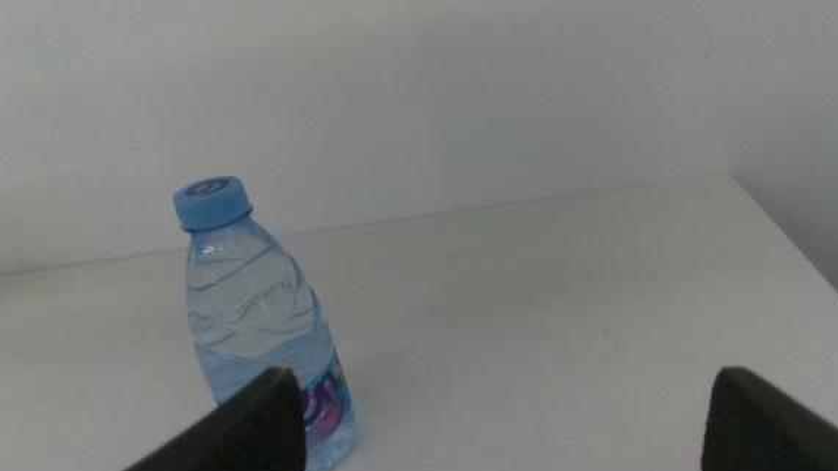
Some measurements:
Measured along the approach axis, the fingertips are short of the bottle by 18 cm.
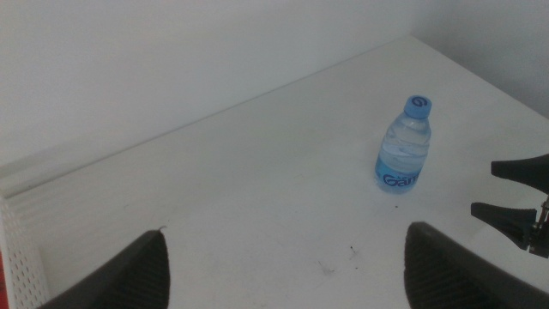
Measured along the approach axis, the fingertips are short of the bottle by 38 cm.
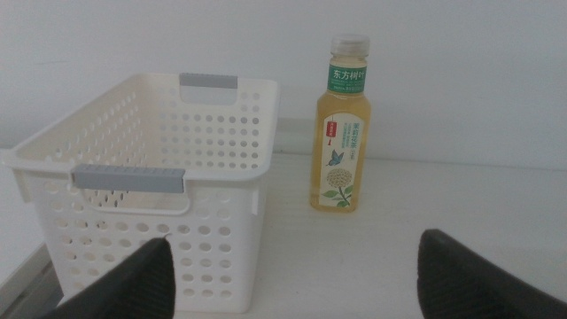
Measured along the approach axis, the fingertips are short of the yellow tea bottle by 31 cm.
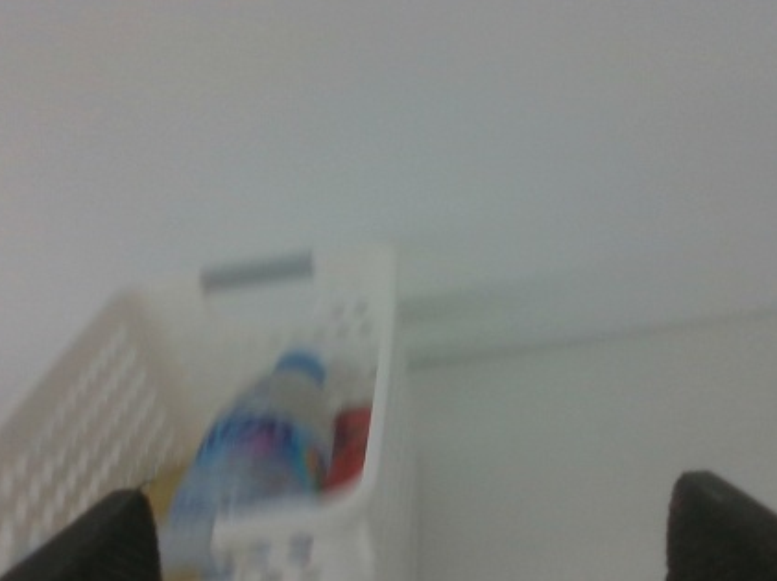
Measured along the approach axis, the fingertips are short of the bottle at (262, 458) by 25 cm.
